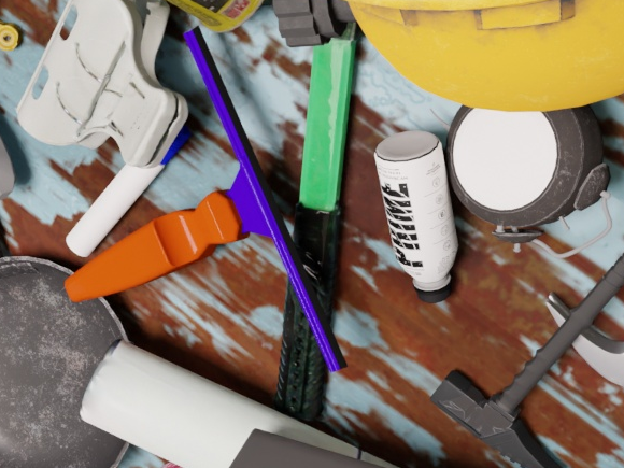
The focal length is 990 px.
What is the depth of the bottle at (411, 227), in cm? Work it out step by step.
Endpoints: (404, 131), (434, 303)
Real size ≈ 11.3 cm
Apparent size = sqrt((434 - 404)^2 + (303 - 131)^2) = 175 px
Distance from the camera = focal length * real size / apparent size = 990 * 11.3 / 175 = 63.9 cm
